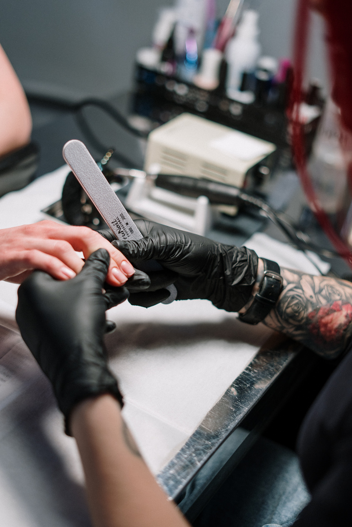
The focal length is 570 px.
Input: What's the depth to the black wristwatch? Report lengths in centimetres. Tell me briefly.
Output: The black wristwatch is at a depth of 57.4 centimetres.
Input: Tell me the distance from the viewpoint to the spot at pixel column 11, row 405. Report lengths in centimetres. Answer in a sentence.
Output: From where the picture was taken, the spot at pixel column 11, row 405 is about 48.7 centimetres away.
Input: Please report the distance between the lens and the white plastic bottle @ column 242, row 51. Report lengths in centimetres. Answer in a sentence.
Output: The distance between the lens and the white plastic bottle @ column 242, row 51 is 86.9 centimetres.
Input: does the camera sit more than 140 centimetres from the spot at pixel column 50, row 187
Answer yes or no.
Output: no
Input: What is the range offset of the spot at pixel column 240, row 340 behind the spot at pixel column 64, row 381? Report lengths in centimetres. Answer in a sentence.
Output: The difference in camera distance, the spot at pixel column 240, row 340 minus the spot at pixel column 64, row 381, is 13.2 centimetres.
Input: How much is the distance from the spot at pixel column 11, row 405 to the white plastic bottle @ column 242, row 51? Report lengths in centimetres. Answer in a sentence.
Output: The 3D distance between the spot at pixel column 11, row 405 and the white plastic bottle @ column 242, row 51 comes to 63.7 centimetres.
